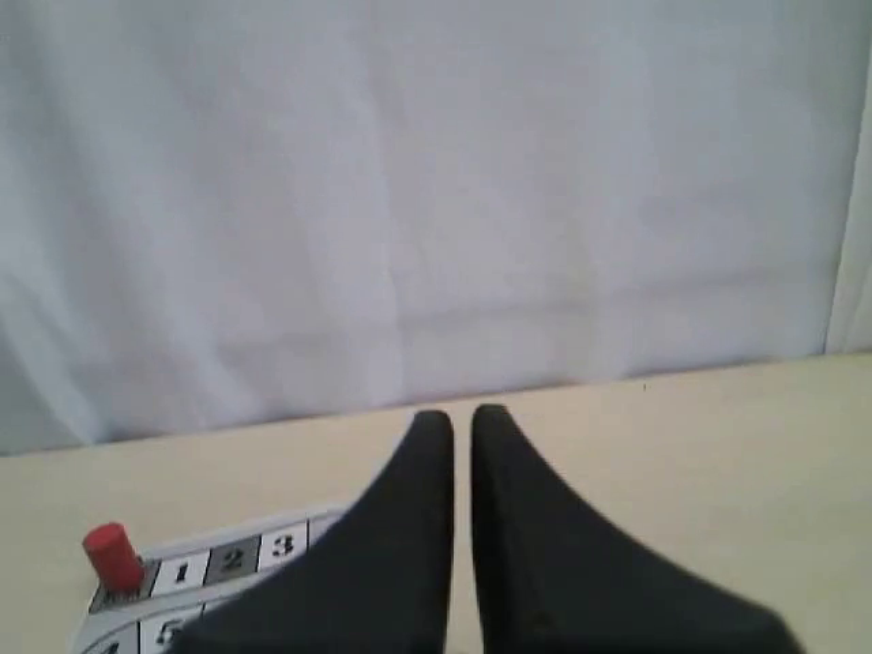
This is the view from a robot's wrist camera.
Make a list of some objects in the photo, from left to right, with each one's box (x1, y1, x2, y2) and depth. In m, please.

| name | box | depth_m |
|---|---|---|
| white curtain | [0, 0, 872, 452] | 0.711 |
| numbered grid board | [71, 507, 343, 654] | 0.602 |
| red cylinder | [83, 523, 144, 593] | 0.585 |
| white curtain | [827, 52, 872, 353] | 0.736 |

